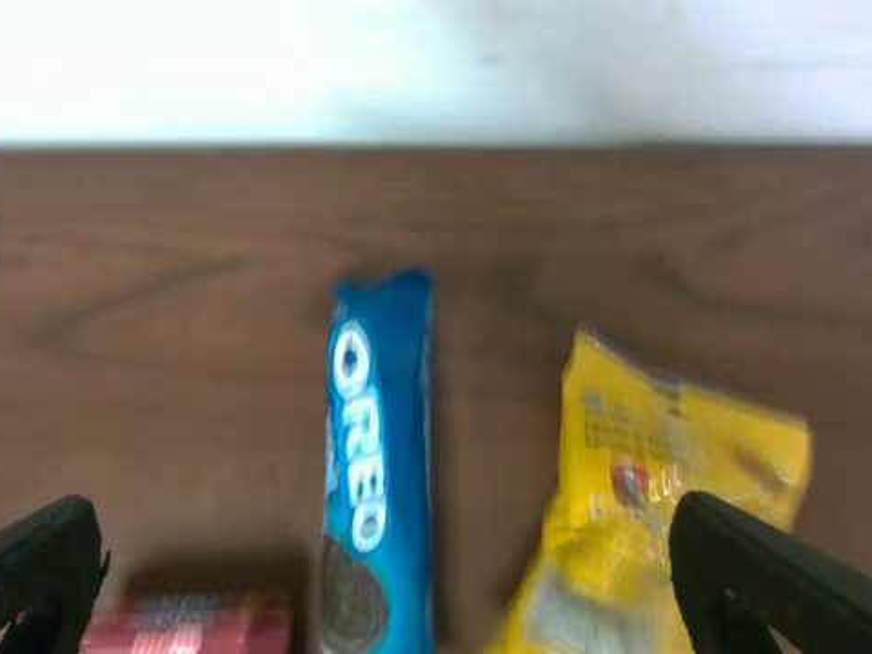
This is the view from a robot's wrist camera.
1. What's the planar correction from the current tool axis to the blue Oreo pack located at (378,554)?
right by 0.0cm; down by 9.1cm
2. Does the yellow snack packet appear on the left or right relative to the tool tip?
right
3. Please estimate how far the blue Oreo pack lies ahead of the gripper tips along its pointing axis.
8.5cm
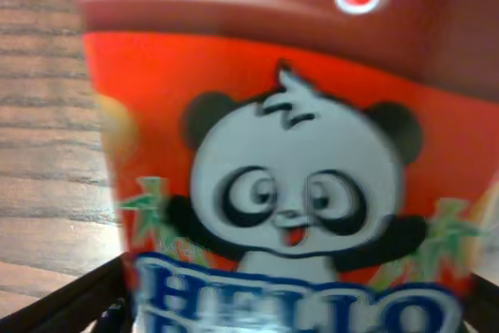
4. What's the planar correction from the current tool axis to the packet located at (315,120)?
right by 0.6cm; up by 6.0cm
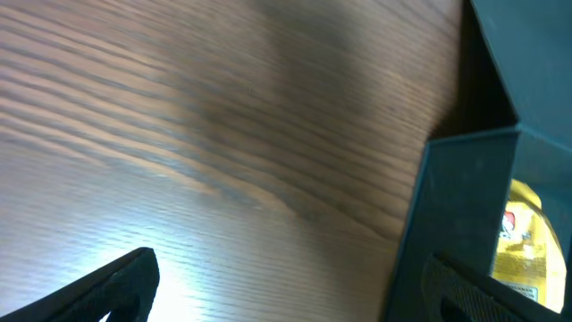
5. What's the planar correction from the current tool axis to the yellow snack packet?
right by 17.4cm; down by 8.7cm
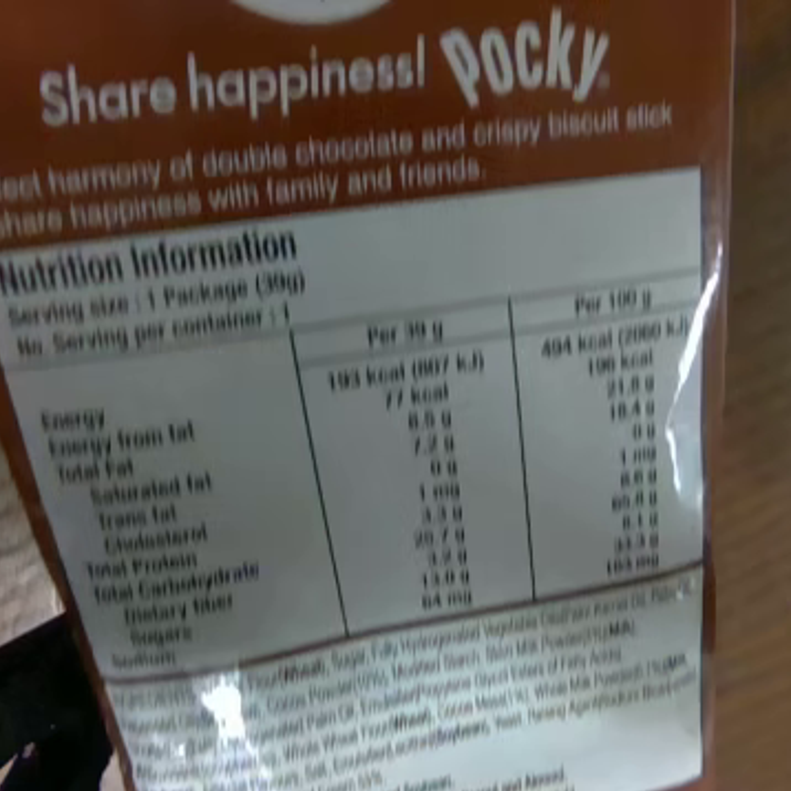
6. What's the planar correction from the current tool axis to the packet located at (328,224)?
left by 1.2cm; up by 5.8cm
